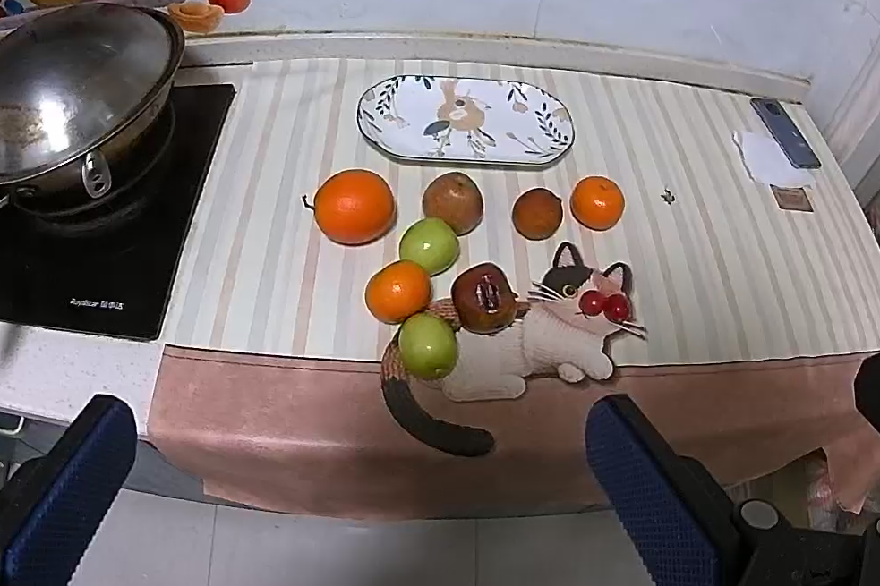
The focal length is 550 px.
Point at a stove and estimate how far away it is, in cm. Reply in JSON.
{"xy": [32, 249], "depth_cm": 61.5}
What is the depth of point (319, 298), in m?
0.574
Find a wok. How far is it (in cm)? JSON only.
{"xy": [60, 106], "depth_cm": 49.9}
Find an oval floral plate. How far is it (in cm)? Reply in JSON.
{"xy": [463, 122], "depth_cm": 71.5}
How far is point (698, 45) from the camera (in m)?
0.735
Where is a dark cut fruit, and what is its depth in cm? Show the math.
Location: (484, 299)
Endpoints: (468, 270), (498, 330)
Size in pixels = √((498 − 468)² + (330 − 270)²) = 67 px
Physical size ≈ 6.5 cm
Distance = focal length × physical size / size in pixels = 550 × 6.5 / 67 = 53.4 cm
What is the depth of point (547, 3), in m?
0.718
